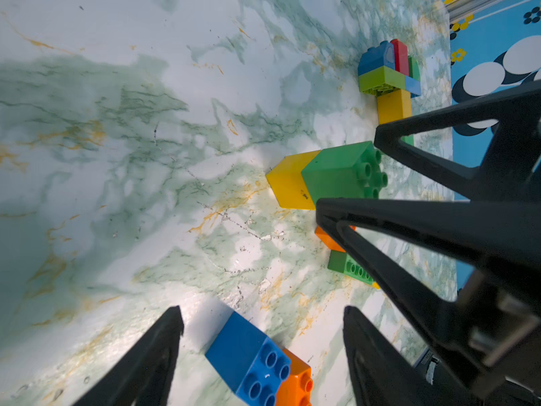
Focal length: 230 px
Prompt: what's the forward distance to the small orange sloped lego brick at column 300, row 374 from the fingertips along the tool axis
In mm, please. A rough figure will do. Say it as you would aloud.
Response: Thirty-two millimetres

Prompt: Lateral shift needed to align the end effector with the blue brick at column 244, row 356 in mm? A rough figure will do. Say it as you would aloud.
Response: Eight millimetres left

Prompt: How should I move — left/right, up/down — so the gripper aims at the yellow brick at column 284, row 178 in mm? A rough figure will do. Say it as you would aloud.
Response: Twenty-one millimetres right, seventeen millimetres up

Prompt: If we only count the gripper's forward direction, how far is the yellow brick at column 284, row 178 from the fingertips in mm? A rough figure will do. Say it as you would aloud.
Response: Ninety-eight millimetres

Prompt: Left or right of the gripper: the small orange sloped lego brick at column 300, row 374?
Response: Right

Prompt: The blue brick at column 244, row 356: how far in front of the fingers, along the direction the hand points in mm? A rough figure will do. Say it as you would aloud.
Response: Eighteen millimetres

